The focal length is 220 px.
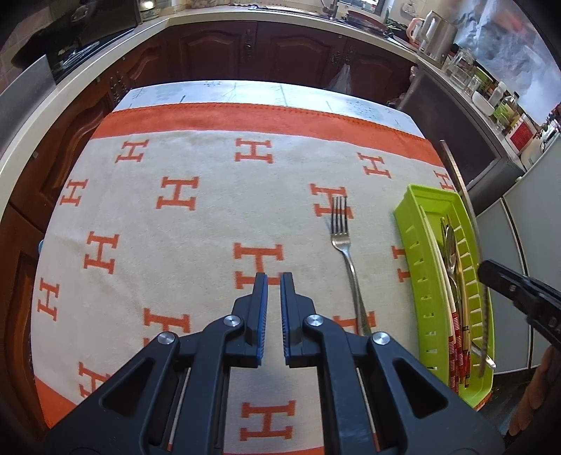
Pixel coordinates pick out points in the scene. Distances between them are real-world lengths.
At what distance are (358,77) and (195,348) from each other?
105.8 cm

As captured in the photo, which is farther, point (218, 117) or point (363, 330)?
point (218, 117)

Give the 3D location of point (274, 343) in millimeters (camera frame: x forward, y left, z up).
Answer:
(163, 1, -106)

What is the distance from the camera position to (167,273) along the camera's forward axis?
178 millimetres

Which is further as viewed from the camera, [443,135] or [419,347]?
[443,135]

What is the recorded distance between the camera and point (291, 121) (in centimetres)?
30.5

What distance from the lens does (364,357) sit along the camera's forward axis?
0.207ft

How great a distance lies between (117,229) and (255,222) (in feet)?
0.503

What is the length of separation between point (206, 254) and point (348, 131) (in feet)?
0.923

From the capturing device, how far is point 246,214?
21.9 centimetres

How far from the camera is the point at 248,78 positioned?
76.9 cm

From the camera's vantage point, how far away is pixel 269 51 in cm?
66.6

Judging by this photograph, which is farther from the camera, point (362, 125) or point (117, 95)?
point (117, 95)

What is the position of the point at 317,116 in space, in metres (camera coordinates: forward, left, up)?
(0.322, -0.071, 0.171)

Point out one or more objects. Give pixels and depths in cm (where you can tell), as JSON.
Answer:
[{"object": "tray", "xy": [406, 228], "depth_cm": 22.1}, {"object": "cream cloth", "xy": [196, 228], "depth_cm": 20.4}, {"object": "steel fork", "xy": [345, 252], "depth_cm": 21.1}, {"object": "chopstick", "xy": [466, 327]}]

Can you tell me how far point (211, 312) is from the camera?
0.168 meters

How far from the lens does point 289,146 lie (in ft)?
0.906

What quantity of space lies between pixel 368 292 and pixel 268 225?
0.405 feet
